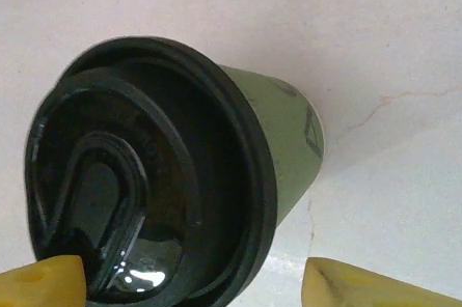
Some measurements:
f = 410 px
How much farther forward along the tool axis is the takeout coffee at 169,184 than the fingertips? 0.017 m.
